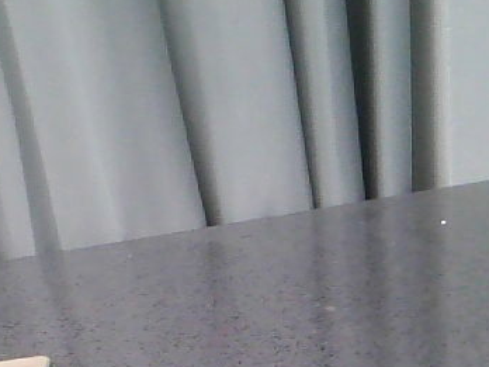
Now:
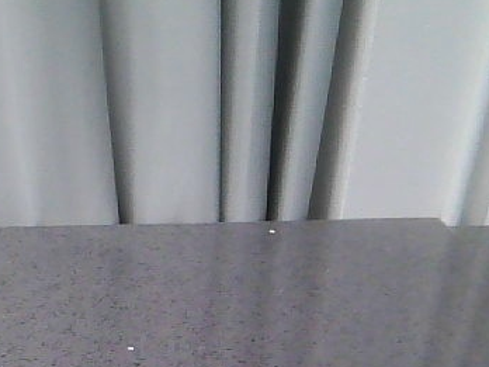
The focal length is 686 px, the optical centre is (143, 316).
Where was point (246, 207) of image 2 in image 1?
[342, 191]
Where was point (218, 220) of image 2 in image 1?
[313, 207]
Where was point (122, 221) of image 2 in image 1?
[211, 224]
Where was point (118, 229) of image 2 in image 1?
[207, 230]
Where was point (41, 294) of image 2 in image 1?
[130, 283]
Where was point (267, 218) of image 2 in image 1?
[367, 198]
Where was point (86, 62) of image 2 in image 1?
[153, 62]
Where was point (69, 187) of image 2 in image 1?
[151, 194]
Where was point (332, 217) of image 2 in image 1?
[440, 185]
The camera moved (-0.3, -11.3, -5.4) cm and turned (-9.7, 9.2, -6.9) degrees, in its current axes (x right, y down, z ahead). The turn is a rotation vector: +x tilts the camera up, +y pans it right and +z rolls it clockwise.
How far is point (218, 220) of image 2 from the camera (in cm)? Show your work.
Match in image 1: (313, 207)
Lens distortion: small
With the camera's turn undone = (313, 207) rotated by (9.7, -9.2, 6.9) degrees = (223, 104)
Disparity in y = 104 - 220 = -116 px
Pixels from centre = 104 - 316 = -212 px
Depth = (focal length * move down - pixels from centre * move ahead) / disparity = (686 * (-11.3) - (-212) * (-5.4)) / (-116) = (-7751.8 - 1144.8) / (-116) = -8896.6 / (-116) = 76.7 cm
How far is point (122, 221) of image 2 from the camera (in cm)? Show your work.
Match in image 1: (211, 224)
Lens distortion: small
With the camera's turn undone = (211, 224) rotated by (9.7, -9.2, 6.9) degrees = (119, 105)
Disparity in y = 105 - 221 = -116 px
Pixels from centre = 105 - 316 = -211 px
Depth = (focal length * move down - pixels from centre * move ahead) / disparity = (686 * (-11.3) - (-211) * (-5.4)) / (-116) = (-7751.8 - 1139.4) / (-116) = -8891.2 / (-116) = 76.6 cm
